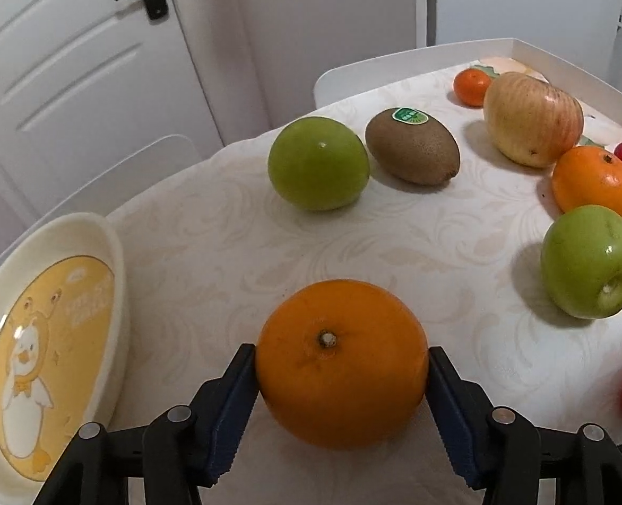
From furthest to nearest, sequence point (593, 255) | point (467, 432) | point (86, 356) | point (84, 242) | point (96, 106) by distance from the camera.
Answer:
point (96, 106), point (84, 242), point (86, 356), point (593, 255), point (467, 432)

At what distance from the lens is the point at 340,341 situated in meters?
0.089

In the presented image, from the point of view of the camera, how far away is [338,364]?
85mm

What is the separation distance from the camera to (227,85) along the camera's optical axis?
0.981m

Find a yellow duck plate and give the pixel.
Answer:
(37,346)

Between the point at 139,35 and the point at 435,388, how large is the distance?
1091 millimetres

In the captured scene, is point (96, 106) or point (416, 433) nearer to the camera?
point (416, 433)

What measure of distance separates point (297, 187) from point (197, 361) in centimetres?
9.8

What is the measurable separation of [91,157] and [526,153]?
3.853 ft

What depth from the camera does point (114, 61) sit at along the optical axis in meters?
0.730

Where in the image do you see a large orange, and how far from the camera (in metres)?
(343, 362), 0.086 metres

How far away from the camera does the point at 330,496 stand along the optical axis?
98 mm

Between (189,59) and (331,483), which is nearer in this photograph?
(331,483)

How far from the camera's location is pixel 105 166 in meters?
0.946

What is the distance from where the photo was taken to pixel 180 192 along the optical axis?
0.223m

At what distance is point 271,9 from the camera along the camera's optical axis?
2.052ft

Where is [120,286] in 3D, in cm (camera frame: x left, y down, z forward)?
(9.3, 1.5, 13.8)

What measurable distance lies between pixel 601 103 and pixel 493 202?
0.233 meters

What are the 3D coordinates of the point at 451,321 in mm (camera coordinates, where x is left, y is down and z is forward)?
(-62, 30, 133)
